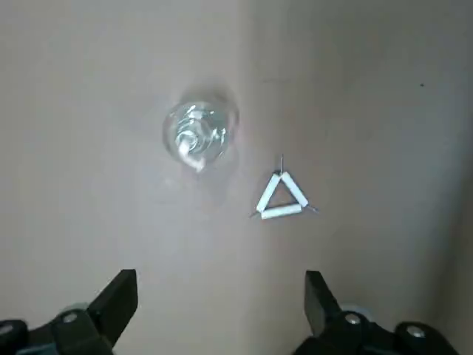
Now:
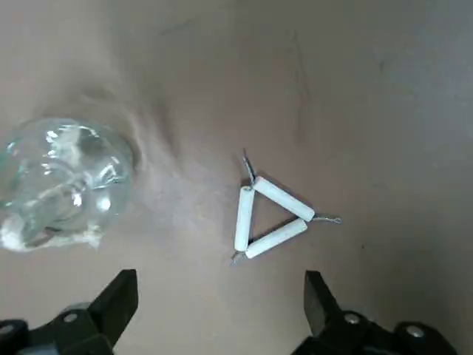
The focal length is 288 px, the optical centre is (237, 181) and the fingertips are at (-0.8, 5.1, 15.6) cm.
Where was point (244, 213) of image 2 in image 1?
[270, 189]
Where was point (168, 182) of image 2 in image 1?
[237, 158]
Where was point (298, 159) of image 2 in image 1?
[309, 169]
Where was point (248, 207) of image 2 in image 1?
[273, 187]
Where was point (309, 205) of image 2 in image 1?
[306, 197]
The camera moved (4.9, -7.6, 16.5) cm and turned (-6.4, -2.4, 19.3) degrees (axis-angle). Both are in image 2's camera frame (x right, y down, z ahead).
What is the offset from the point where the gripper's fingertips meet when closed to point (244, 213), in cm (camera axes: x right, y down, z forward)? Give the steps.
Match in image 1: (270, 189)
Lens distortion: small
Corrected for the turn = (270, 189) rotated by (6.4, 2.4, -19.3) degrees = (278, 144)
Shift in y = 144 - 213 = -69 px
Pixels from centre = 144 - 181 = -37 px
Depth = (focal length * move down - pixels from centre * move ahead) / shift = (288 * (-7.6) - (-37) * 16.5) / (-69) = (-2188.8 - (-610.5)) / (-69) = -1578.3 / (-69) = 22.9 cm
Right of the camera = (x - centre x) * depth / focal length = (244 - 237) * 22.9 / 288 = 0.6 cm
Down from the camera = (y - centre y) * depth / focal length = (213 - 181) * 22.9 / 288 = 2.5 cm
From the fingertips = (right, down, depth) - fingertips = (0.6, 2.5, 22.9) - (-0.8, 5.1, 15.6) = (1.4, -2.6, 7.3) cm
If I closed now, would that point be between the fingertips? no
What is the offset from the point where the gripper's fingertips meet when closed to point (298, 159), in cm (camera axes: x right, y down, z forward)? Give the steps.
Match in image 1: (309, 169)
Lens distortion: small
Corrected for the turn = (309, 169) rotated by (6.4, 2.4, -19.3) degrees = (309, 111)
Shift in y = 111 - 159 = -48 px
Pixels from centre = 111 - 181 = -70 px
Depth = (focal length * move down - pixels from centre * move ahead) / shift = (288 * (-7.6) - (-70) * 16.5) / (-48) = (-2188.8 - (-1155)) / (-48) = -1033.8 / (-48) = 21.5 cm
Right of the camera = (x - centre x) * depth / focal length = (298 - 237) * 21.5 / 288 = 4.6 cm
Down from the camera = (y - centre y) * depth / focal length = (159 - 181) * 21.5 / 288 = -1.6 cm
From the fingertips = (right, down, depth) - fingertips = (4.6, -1.6, 21.5) - (-0.8, 5.1, 15.6) = (5.4, -6.7, 5.9) cm
If I closed now, would that point be between the fingertips? no
